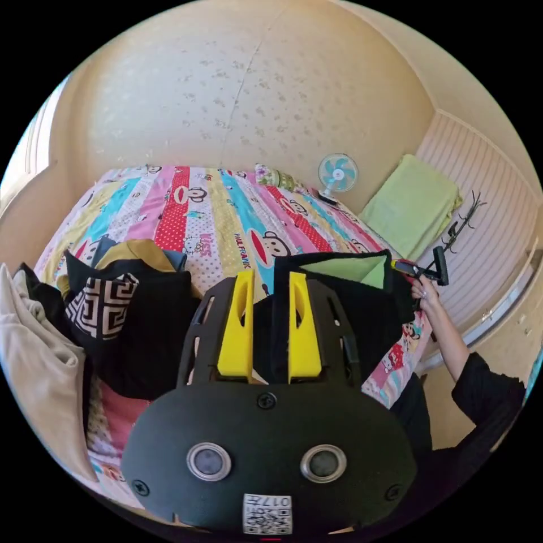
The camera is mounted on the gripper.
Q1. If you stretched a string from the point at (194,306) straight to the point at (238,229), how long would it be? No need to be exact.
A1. approximately 0.47 m

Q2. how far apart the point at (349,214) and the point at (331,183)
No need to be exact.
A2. approximately 0.38 m

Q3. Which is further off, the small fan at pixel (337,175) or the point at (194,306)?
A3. the small fan at pixel (337,175)

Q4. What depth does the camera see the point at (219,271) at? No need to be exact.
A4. approximately 0.52 m

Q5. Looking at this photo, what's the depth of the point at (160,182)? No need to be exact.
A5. approximately 0.80 m

